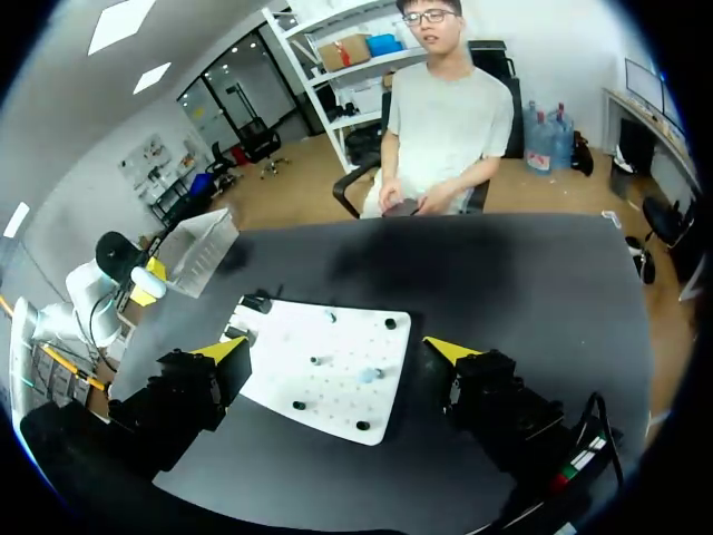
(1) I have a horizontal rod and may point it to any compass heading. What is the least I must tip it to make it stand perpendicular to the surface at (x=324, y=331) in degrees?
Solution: 90
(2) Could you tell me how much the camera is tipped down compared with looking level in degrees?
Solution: 47
